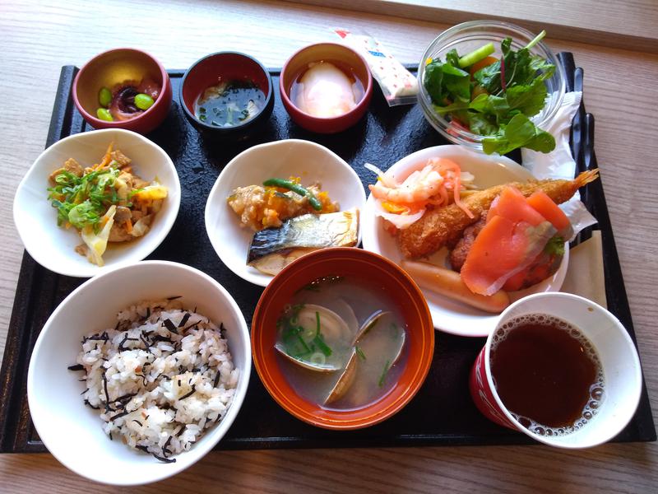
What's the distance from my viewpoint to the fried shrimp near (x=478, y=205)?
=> Around 40.9 centimetres
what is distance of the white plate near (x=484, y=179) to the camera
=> Around 43.0 centimetres
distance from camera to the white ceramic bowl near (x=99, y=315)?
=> Around 36.2 centimetres
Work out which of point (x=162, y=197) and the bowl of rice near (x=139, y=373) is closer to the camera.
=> The bowl of rice near (x=139, y=373)
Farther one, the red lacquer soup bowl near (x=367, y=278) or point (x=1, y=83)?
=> Point (x=1, y=83)
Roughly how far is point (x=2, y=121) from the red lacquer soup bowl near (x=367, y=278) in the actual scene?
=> Around 32.6 centimetres
